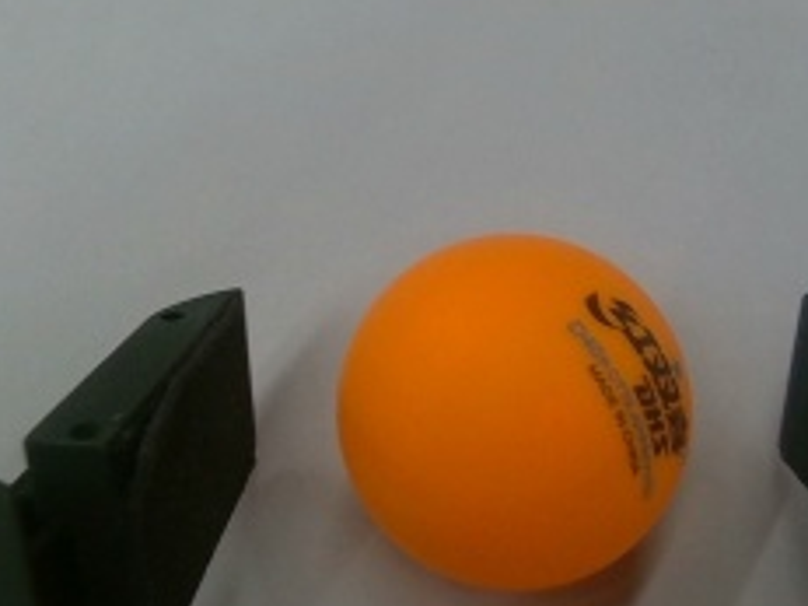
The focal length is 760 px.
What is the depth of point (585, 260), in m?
0.081
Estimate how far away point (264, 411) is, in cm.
11.1
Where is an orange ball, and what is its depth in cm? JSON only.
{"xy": [515, 390], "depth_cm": 7.5}
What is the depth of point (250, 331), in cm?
11.8
